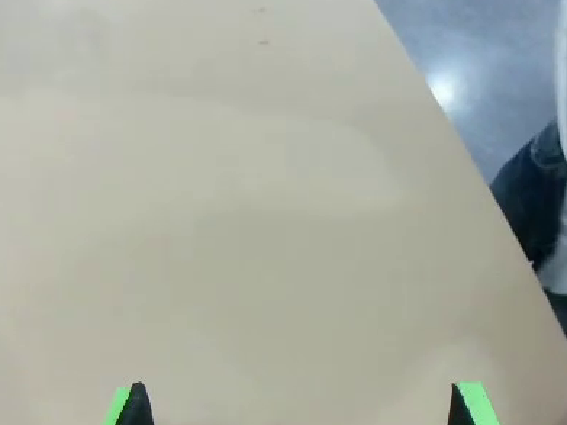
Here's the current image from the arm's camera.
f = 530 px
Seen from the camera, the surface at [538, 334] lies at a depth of 52.6 cm.
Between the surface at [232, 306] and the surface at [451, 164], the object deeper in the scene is the surface at [451, 164].
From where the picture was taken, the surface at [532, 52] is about 208.3 cm away.
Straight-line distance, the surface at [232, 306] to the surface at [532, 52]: 212.9 cm.
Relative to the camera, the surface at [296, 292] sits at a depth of 48.8 cm.
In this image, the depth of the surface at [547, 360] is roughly 51.3 cm.
